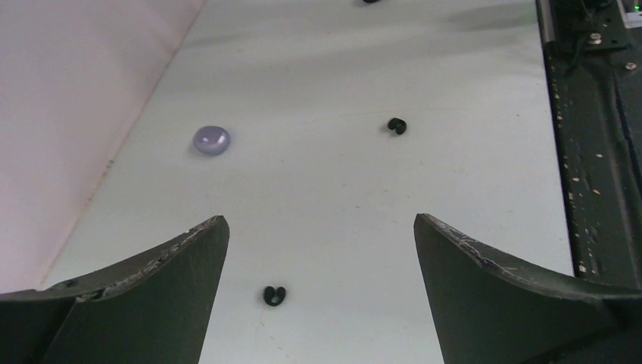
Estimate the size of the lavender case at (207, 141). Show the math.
Actual size ≈ 6.2 cm
Endpoints: (192, 141), (229, 141)
Size in pixels = 229 - 192 = 37 px
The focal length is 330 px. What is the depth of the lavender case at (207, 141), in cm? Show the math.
Distance from the camera = focal length × actual size / size in pixels = 330 × 6.2 / 37 = 55.3 cm
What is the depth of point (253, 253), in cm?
41.8
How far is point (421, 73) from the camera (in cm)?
48.2
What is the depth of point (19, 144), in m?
0.496
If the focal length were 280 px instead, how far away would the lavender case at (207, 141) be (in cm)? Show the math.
Distance from the camera = focal length × actual size / size in pixels = 280 × 6.2 / 37 = 46.9 cm
